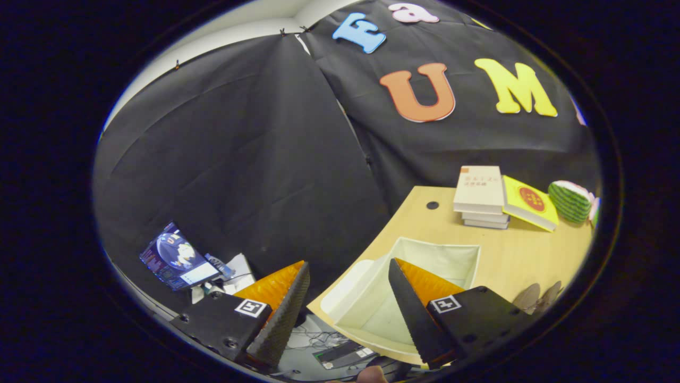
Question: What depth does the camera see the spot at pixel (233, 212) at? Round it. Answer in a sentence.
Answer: Seen from the camera, the spot at pixel (233, 212) lies at a depth of 74 centimetres.

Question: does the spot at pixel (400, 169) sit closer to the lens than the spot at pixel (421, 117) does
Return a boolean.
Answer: False

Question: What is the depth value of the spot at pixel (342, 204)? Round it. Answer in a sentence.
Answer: Seen from the camera, the spot at pixel (342, 204) lies at a depth of 95 centimetres.

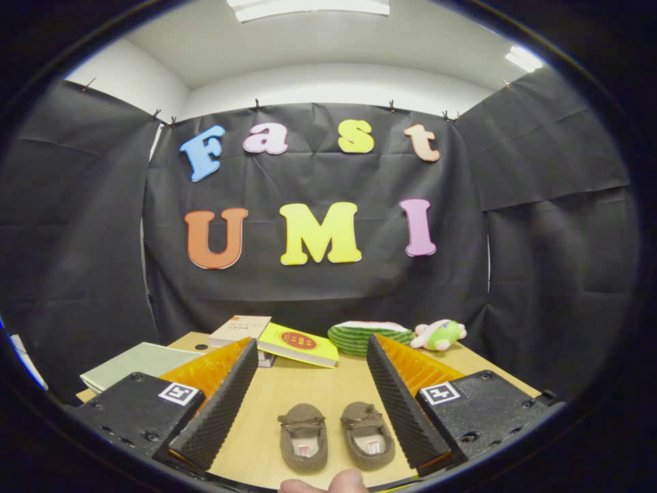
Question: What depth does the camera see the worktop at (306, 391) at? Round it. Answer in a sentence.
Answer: Seen from the camera, the worktop at (306, 391) lies at a depth of 47 centimetres.

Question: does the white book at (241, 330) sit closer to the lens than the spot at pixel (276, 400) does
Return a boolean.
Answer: False

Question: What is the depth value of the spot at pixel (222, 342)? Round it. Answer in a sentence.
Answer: Seen from the camera, the spot at pixel (222, 342) lies at a depth of 57 centimetres.

